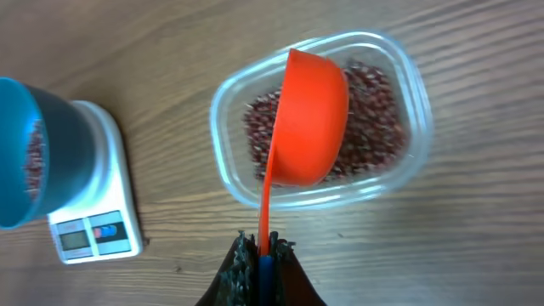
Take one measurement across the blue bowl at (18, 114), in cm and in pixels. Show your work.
Physical size ≈ 13.2 cm
Edge pixels: (47, 93), (47, 213)
Apparent size = 213 - 93 = 120 px
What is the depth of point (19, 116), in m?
0.358
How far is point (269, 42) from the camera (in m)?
0.293
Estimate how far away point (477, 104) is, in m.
0.223
